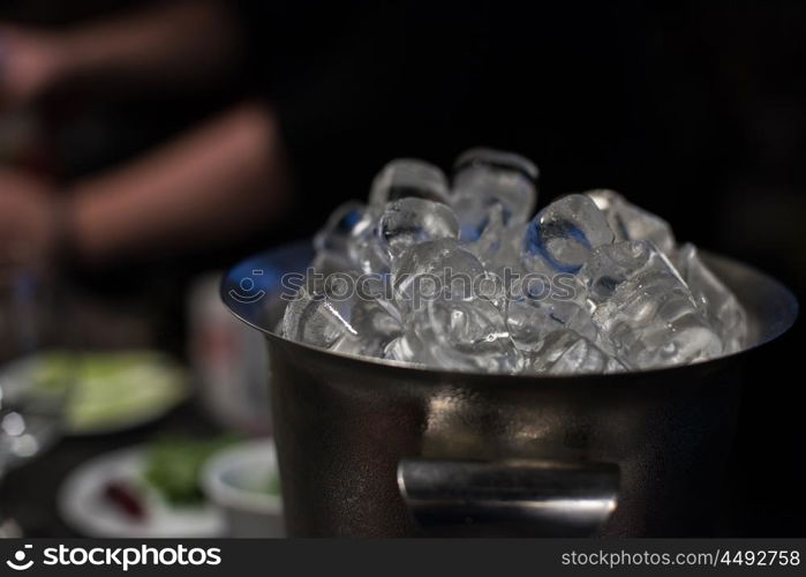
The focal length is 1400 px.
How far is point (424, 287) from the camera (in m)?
0.45
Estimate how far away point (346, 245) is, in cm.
49.9
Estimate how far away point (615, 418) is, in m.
0.41
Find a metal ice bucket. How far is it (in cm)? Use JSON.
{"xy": [498, 433], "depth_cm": 41.4}
